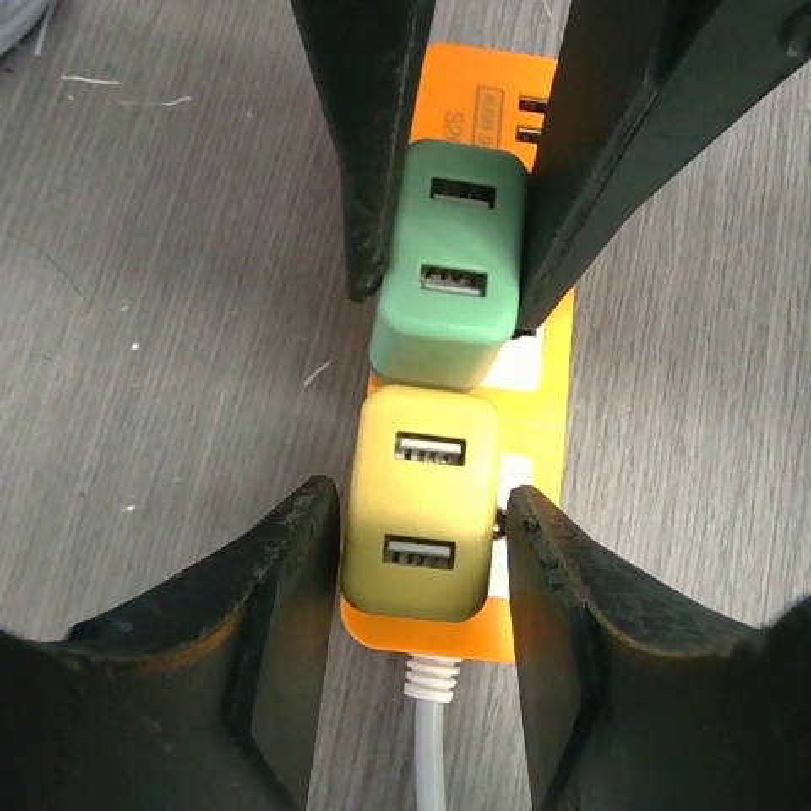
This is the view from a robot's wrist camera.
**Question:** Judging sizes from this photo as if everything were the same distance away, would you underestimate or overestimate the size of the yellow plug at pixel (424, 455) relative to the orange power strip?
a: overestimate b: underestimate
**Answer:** a: overestimate

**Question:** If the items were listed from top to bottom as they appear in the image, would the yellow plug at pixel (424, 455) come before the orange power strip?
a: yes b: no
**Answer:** b: no

